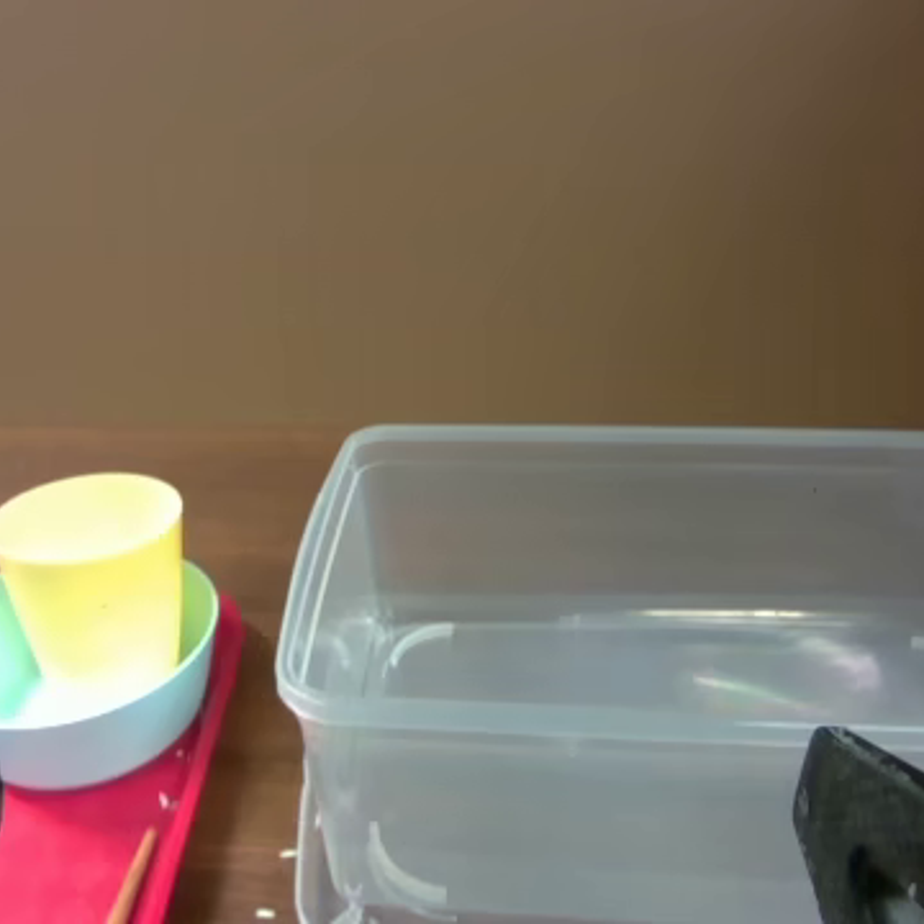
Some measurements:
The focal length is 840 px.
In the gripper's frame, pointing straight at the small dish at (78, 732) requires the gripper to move down.
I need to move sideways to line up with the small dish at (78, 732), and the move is 11.6 cm to the left.
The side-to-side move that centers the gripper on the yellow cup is 12.9 cm to the left.
